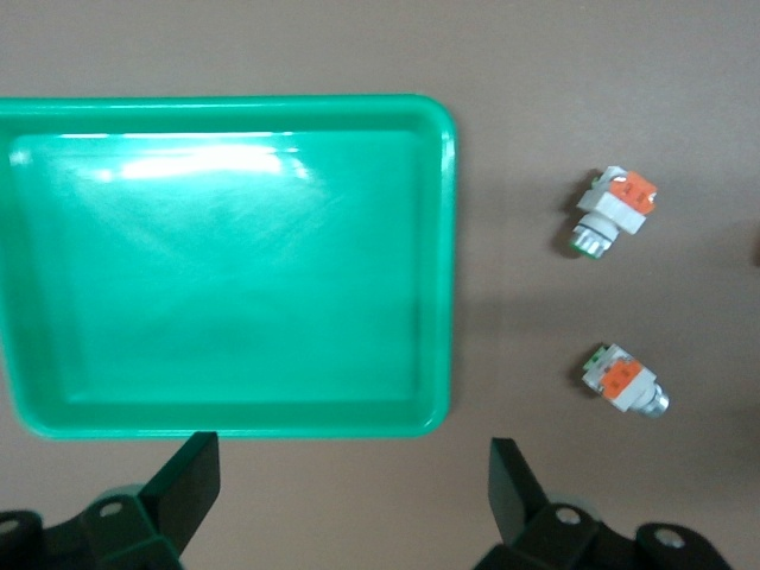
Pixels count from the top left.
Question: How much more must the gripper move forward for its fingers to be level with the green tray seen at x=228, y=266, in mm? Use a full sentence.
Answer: Only counting the approach direction, the green tray seen at x=228, y=266 is forward of the fingertip plane by 192 millimetres.

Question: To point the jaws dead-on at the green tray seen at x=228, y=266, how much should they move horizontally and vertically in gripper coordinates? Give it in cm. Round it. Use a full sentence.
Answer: To center the green tray seen at x=228, y=266 on the tool axis, the gripper moves 11 centimetres to the left and 6 centimetres up.

